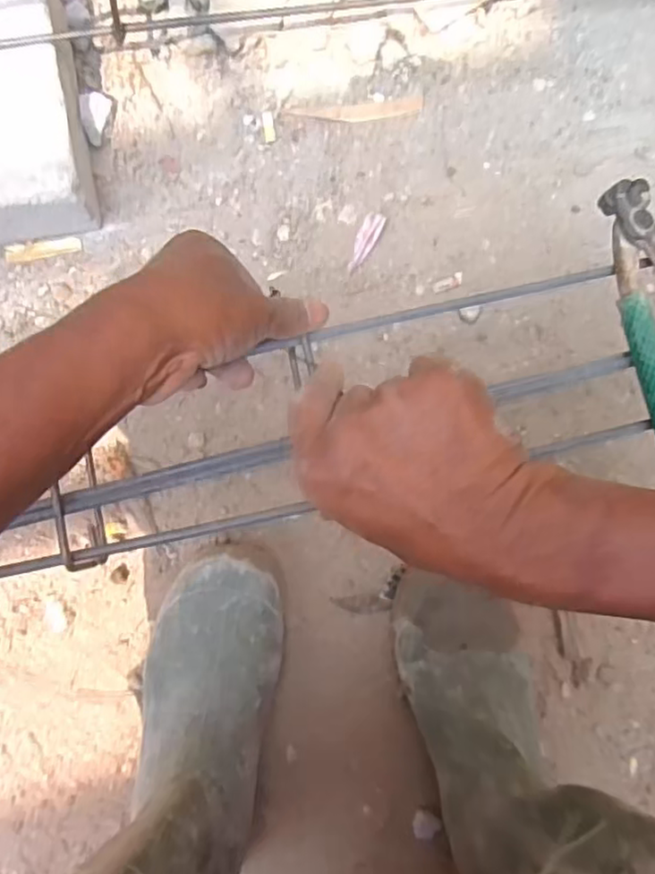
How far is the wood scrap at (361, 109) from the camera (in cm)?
56.7
